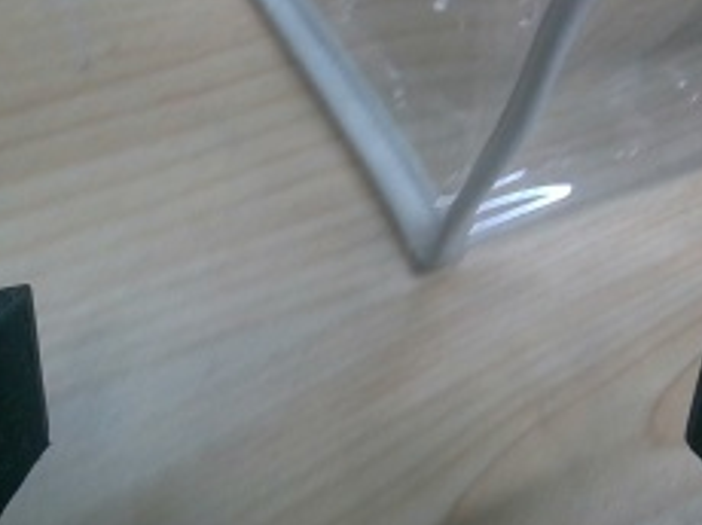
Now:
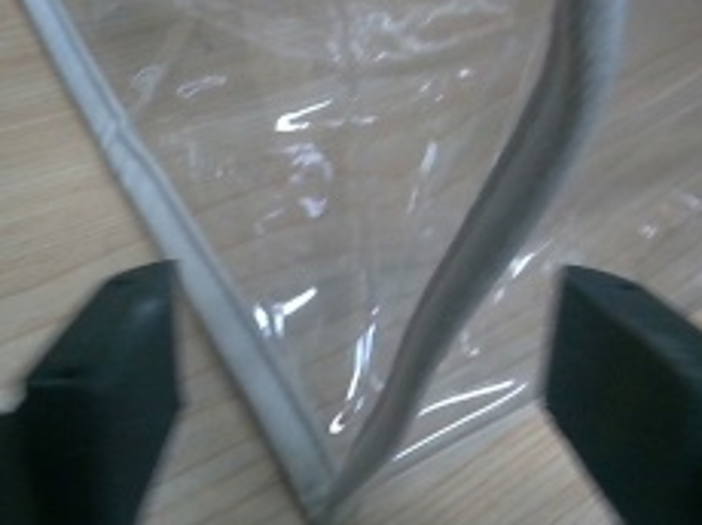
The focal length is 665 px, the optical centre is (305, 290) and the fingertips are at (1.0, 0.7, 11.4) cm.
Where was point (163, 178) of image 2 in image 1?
out of view
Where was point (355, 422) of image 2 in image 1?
[455, 191]
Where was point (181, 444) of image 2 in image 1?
[295, 198]
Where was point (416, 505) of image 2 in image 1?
[514, 263]
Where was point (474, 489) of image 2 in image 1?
[569, 257]
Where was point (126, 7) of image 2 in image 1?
out of view
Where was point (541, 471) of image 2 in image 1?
[632, 250]
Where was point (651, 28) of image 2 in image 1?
out of view
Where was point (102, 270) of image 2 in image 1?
[233, 57]
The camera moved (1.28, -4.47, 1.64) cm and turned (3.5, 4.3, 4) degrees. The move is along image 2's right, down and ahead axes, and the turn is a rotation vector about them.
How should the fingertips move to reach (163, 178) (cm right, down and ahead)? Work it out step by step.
In image 1: out of view, so can't triangulate
Depth by eye ~ 18.0 cm
Right of the camera = (x - centre x) * depth / focal length = (163 - 305) * 18.0 / 665 = -3.8 cm
Down from the camera = (y - centre y) * depth / focal length = (178 - 290) * 18.0 / 665 = -3.0 cm
Offset = (right, down, depth) - fingertips = (-3.8, -3.0, 18.0) - (1.0, 0.7, 11.4) = (-4.8, -3.7, 6.6) cm
Between the fingers? no
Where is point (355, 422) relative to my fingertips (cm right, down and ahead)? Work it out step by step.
In image 1: (455, 191)
Lens distortion: small
Without the rotation = (455, 191) rotated by (-3.5, -4.3, -4) degrees = (397, 225)
Parallax in y = 225 - 422 = -197 px
Pixels from centre = 225 - 290 = -65 px
Depth = (focal length * move down - pixels from centre * move ahead) / parallax = (665 * (-4.47) - (-65) * 1.64) / (-197) = (-2972.55 - (-106.6)) / (-197) = -2865.95 / (-197) = 14.5 cm
Right of the camera = (x - centre x) * depth / focal length = (355 - 305) * 14.5 / 665 = 1.1 cm
Down from the camera = (y - centre y) * depth / focal length = (422 - 290) * 14.5 / 665 = 2.9 cm
Offset = (right, down, depth) - fingertips = (1.1, 2.9, 14.5) - (1.0, 0.7, 11.4) = (0.1, 2.2, 3.1) cm
Between the fingers? no
